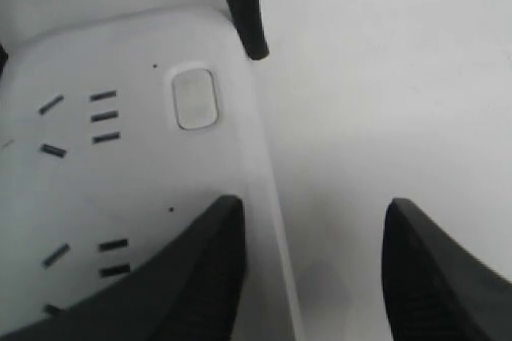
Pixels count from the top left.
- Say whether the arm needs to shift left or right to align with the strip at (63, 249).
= left
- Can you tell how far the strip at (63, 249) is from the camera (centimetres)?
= 12.5
